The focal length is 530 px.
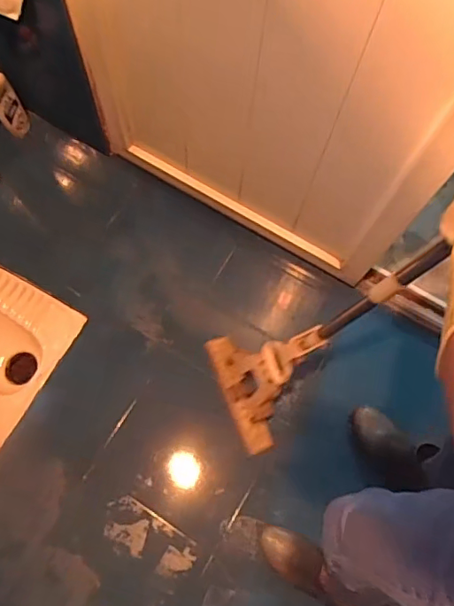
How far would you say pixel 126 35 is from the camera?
1.10 metres

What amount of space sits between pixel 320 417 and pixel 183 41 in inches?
34.30

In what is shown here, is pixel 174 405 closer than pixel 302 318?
Yes

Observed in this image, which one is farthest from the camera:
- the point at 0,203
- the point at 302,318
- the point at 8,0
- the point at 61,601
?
the point at 0,203

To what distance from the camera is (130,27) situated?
1.07m

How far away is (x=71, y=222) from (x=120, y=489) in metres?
0.99

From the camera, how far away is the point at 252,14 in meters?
0.90

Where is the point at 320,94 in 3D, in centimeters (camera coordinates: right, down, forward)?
(17.7, -40.1, 102.7)

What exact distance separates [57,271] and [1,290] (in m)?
0.46

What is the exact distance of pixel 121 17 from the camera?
1.05 m

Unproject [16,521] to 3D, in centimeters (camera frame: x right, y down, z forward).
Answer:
(-47.7, 49.0, 118.8)

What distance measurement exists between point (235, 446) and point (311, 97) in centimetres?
77.0

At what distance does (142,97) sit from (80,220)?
2.303ft

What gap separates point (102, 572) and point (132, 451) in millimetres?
258

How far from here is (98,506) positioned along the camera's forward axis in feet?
3.94

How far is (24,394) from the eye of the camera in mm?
1279

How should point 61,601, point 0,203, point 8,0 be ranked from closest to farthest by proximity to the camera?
point 8,0
point 61,601
point 0,203

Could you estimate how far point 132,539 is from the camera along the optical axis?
3.871 ft

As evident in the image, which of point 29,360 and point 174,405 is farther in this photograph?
point 29,360

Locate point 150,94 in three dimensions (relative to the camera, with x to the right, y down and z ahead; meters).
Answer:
(-0.179, -0.485, 1.214)

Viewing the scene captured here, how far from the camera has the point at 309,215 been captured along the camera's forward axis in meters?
1.26

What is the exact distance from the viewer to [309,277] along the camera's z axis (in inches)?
54.80

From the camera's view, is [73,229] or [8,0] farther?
[73,229]
